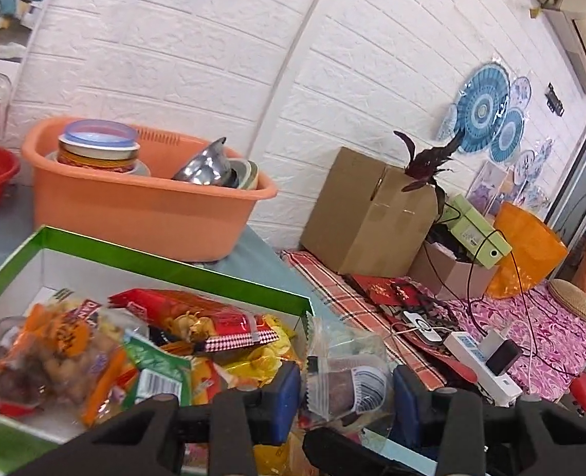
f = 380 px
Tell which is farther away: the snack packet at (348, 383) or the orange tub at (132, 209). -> the orange tub
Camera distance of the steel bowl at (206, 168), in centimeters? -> about 42.8 cm
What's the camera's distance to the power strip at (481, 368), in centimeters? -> about 61.2 cm
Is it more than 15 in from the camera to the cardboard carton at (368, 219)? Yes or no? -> yes
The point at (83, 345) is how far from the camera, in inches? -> about 7.9 in
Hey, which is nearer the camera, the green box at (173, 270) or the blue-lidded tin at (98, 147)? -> the green box
